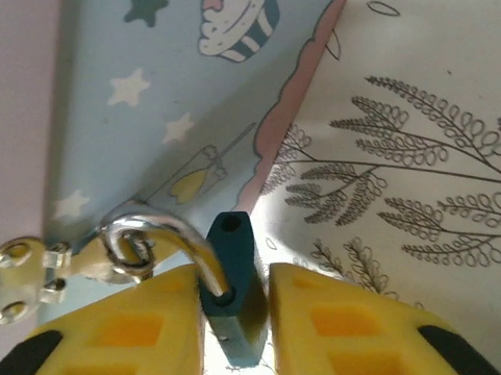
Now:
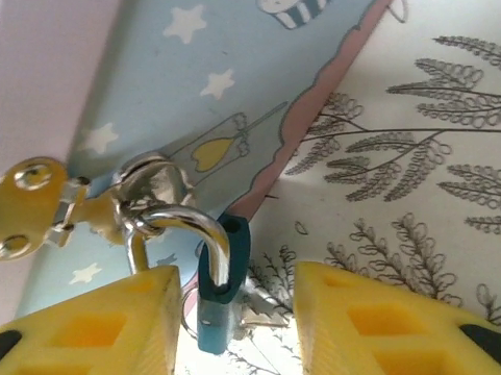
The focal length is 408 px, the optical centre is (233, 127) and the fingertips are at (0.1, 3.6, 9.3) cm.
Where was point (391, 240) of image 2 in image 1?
[344, 259]
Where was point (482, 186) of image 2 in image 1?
[414, 219]
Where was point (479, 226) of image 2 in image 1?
[413, 253]
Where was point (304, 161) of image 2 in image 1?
[268, 184]
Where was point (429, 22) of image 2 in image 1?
[362, 60]
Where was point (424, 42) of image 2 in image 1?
[359, 79]
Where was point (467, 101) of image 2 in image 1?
[396, 140]
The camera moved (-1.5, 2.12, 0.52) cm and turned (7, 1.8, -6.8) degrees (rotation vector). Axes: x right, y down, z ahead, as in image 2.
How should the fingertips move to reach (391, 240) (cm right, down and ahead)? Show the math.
Same point in image 1: (344, 259)
Lens distortion: small
With the camera's turn undone = (344, 259) rotated by (-7, -1.8, 6.8) degrees = (316, 328)
Parallax in y = 328 - 240 = 88 px
Pixels from centre = 328 - 127 = 201 px
Depth = (focal length * move down - pixels from centre * move ahead) / parallax = (408 * 2.12 - 201 * 0.52) / 88 = (864.96 - 104.52) / 88 = 760.44 / 88 = 8.6 cm
Right of the camera = (x - centre x) * depth / focal length = (391 - 233) * 8.6 / 408 = 3.3 cm
Down from the camera = (y - centre y) * depth / focal length = (240 - 127) * 8.6 / 408 = 2.4 cm
Offset = (right, down, depth) - fingertips = (3.3, 2.4, 8.6) - (0.1, 3.6, 9.3) = (3.2, -1.2, -0.7) cm
Between the fingers? maybe
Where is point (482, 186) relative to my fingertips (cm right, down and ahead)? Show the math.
Same point in image 1: (414, 219)
Lens distortion: small
With the camera's turn undone = (414, 219) rotated by (-7, -1.8, 6.8) degrees = (390, 292)
Parallax in y = 292 - 186 = 106 px
Pixels from centre = 292 - 127 = 165 px
Depth = (focal length * move down - pixels from centre * move ahead) / parallax = (408 * 2.12 - 165 * 0.52) / 106 = (864.96 - 85.8) / 106 = 779.16 / 106 = 7.4 cm
Right of the camera = (x - centre x) * depth / focal length = (482 - 233) * 7.4 / 408 = 4.5 cm
Down from the camera = (y - centre y) * depth / focal length = (186 - 127) * 7.4 / 408 = 1.1 cm
Offset = (right, down, depth) - fingertips = (4.5, 1.1, 7.4) - (0.1, 3.6, 9.3) = (4.4, -2.5, -1.9) cm
Between the fingers? no
